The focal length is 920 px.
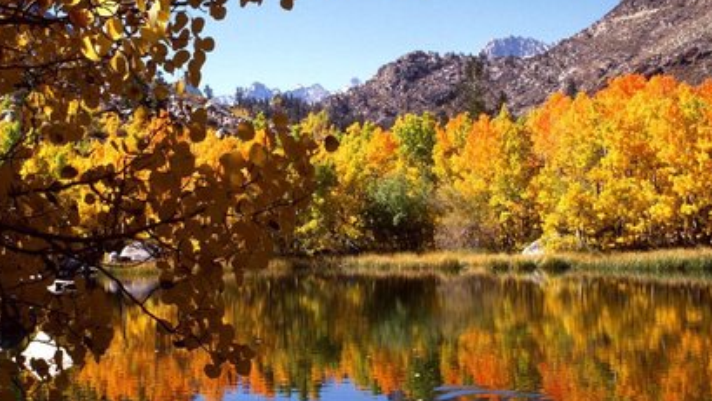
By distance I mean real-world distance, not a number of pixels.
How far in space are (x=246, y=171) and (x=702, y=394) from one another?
17.3 metres

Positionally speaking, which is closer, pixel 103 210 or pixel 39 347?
pixel 103 210

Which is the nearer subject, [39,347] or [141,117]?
[141,117]

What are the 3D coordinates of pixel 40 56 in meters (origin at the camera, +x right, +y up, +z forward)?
(-1.07, 0.49, 3.09)

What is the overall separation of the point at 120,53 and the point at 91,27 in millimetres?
116

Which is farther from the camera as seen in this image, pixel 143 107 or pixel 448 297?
pixel 448 297

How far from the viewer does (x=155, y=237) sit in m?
2.52

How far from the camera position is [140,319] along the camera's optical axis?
110ft

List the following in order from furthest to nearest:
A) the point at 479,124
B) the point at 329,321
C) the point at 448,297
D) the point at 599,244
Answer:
1. the point at 479,124
2. the point at 599,244
3. the point at 448,297
4. the point at 329,321

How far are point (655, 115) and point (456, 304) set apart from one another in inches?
1051

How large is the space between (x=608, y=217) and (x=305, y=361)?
36.3 m

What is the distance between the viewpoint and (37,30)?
320 centimetres

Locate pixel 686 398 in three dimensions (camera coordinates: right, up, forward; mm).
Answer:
(6182, -3705, 17794)

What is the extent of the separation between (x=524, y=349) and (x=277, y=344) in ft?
22.9

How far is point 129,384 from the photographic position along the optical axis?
20.1 m

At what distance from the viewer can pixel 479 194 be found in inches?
2496

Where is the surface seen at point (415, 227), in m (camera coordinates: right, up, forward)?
(4.25, -1.96, 67.61)

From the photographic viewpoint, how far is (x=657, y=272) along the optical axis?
49.5m

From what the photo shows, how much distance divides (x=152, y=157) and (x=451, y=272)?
177 feet

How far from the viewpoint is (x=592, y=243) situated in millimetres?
57802

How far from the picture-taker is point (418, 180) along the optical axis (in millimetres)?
70810

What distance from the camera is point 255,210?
2604mm

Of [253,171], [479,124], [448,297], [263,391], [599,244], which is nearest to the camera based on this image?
[253,171]
